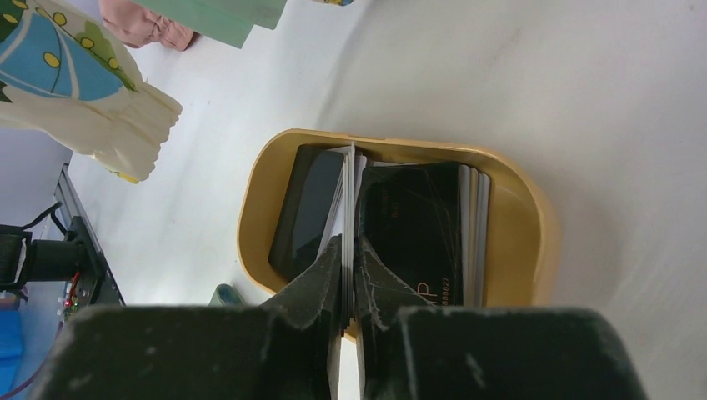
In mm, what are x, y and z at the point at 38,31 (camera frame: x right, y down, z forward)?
(-123, -67, 141)

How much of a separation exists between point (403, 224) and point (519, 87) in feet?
0.313

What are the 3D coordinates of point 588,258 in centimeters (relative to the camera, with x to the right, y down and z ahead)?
(10.3, 2.5, 15.5)

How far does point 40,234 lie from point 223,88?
64.4 centimetres

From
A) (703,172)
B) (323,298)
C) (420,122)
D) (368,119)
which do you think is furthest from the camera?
(368,119)

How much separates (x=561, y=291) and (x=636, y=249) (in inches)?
1.32

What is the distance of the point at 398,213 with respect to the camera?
0.171 m

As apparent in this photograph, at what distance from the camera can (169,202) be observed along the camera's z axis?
41.9 cm

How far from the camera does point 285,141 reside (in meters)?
0.241

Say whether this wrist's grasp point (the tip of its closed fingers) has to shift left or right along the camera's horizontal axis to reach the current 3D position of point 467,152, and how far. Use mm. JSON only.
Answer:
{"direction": "right", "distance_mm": 51}

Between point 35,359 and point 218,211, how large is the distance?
2.041 ft

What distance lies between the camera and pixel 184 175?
0.406 m

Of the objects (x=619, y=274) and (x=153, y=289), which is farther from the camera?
(x=153, y=289)

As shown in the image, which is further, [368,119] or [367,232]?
[368,119]

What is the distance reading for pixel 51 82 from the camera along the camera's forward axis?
0.467 ft

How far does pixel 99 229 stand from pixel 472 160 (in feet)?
1.981

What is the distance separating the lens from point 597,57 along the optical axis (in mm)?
165

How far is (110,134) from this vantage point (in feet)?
0.538

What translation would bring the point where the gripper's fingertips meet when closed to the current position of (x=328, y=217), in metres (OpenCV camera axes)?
(-0.012, -0.008, 0.060)

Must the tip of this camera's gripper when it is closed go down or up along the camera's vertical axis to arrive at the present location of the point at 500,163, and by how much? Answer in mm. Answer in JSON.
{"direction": "up", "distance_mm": 32}

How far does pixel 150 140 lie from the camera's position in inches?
7.18

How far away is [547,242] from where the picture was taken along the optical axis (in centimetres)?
13.7

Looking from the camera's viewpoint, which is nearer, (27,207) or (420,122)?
(420,122)

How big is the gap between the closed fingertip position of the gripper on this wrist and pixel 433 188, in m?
0.049

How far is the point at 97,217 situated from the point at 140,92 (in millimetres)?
489

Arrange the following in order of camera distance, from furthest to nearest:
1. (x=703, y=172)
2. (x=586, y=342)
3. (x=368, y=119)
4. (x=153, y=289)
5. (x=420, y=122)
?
1. (x=153, y=289)
2. (x=368, y=119)
3. (x=420, y=122)
4. (x=703, y=172)
5. (x=586, y=342)

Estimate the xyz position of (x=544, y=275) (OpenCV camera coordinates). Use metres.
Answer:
(0.076, 0.029, 0.141)
